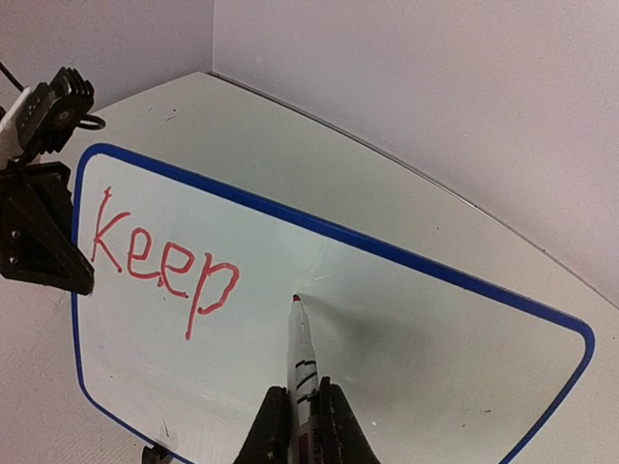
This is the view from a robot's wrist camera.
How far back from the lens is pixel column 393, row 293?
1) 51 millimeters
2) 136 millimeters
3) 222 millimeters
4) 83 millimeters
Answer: 2
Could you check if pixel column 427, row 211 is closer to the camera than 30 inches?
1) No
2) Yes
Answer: 2
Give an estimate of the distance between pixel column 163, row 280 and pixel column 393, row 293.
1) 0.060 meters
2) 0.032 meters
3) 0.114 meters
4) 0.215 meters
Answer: 3
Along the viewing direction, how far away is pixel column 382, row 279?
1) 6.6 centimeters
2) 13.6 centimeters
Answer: 2
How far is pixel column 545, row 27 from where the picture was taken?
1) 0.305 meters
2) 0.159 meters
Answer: 1
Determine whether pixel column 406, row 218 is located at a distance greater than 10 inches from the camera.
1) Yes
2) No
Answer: 1
